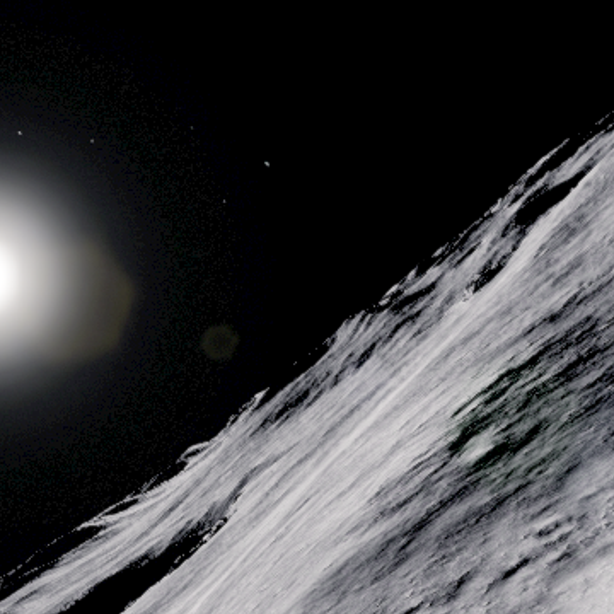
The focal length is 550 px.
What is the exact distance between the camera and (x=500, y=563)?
10037 millimetres

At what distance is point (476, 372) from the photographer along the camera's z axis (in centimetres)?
3132

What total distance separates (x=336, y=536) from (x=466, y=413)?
27.0ft

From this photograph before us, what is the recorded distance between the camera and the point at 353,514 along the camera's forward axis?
65.0 feet

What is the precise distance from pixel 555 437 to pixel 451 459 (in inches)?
167

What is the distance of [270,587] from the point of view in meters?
19.4

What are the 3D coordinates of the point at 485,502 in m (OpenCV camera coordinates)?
(4.44, 4.96, 13.43)

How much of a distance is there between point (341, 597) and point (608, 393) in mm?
9691

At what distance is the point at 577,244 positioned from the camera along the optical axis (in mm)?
58261

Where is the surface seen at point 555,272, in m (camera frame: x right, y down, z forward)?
(22.49, -2.78, 51.35)

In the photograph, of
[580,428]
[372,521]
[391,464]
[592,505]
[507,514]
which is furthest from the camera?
[391,464]

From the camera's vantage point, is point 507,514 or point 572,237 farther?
point 572,237

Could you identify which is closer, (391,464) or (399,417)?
(391,464)

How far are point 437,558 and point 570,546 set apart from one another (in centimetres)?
349

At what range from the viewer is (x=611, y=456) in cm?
1192

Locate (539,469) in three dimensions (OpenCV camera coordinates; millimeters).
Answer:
(5758, 4126, 13468)

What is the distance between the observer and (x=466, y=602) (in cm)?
937

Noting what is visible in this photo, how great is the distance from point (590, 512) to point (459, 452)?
28.6ft

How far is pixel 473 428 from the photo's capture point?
2038 centimetres

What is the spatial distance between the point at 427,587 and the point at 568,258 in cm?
4909

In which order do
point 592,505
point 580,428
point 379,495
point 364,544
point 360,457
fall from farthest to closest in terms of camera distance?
point 360,457
point 379,495
point 364,544
point 580,428
point 592,505

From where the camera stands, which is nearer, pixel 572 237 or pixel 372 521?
pixel 372 521

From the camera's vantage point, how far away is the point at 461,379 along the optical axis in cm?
3234
